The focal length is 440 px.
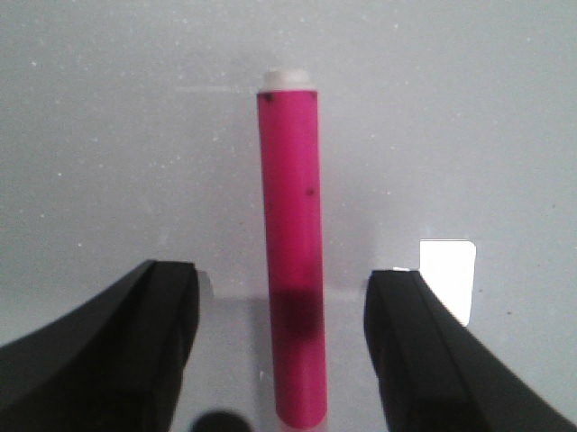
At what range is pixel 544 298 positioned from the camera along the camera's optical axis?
0.140 meters

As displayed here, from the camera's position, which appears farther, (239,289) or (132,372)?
(239,289)

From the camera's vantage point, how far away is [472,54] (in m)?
0.125

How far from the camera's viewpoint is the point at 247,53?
0.120 meters

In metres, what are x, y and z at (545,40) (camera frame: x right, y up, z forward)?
(0.073, 0.044, 0.126)

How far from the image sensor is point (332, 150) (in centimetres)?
12.7

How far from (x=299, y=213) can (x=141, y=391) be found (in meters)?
0.057

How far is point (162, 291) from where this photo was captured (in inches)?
3.91

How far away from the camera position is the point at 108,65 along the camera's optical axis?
118 millimetres

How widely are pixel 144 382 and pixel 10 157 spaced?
8.1 cm

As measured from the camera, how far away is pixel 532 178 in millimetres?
133

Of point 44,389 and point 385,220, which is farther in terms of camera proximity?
point 385,220

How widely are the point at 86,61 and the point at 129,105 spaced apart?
15 millimetres

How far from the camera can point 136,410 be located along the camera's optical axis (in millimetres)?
72

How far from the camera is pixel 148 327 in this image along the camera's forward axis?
0.087m

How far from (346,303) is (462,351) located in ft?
0.185

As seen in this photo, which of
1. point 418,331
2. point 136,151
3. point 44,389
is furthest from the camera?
point 136,151

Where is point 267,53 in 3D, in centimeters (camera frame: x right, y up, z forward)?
(-0.6, 3.9, 12.1)

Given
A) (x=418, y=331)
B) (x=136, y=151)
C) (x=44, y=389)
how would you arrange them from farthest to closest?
(x=136, y=151)
(x=418, y=331)
(x=44, y=389)

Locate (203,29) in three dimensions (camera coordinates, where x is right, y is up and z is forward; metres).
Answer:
(-0.023, 0.045, 0.119)

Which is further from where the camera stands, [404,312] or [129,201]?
[129,201]

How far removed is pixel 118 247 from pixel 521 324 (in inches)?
4.95

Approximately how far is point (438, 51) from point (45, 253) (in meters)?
0.124
